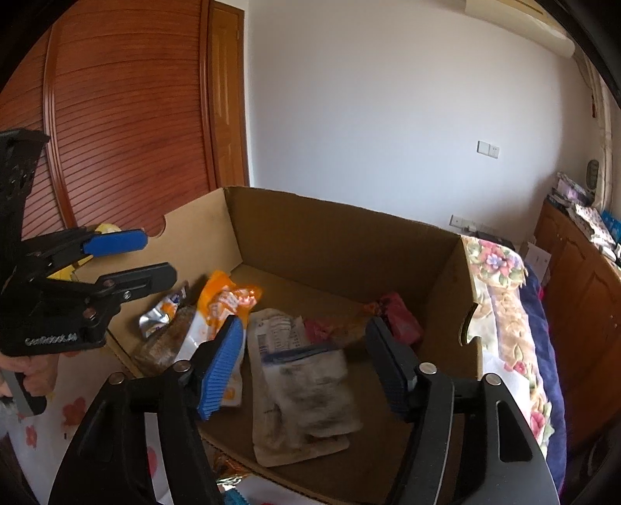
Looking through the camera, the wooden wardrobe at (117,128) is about five hundred nine millimetres away.
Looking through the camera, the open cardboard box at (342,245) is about two hundred fifty-seven millimetres away.
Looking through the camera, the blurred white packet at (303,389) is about one hundred sixty-one millimetres away.
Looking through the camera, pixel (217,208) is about two hundred ninety-one millimetres away.
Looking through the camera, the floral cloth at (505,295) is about five hundred ninety-six millimetres away.
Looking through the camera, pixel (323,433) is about one hundred thirty-nine millimetres away.
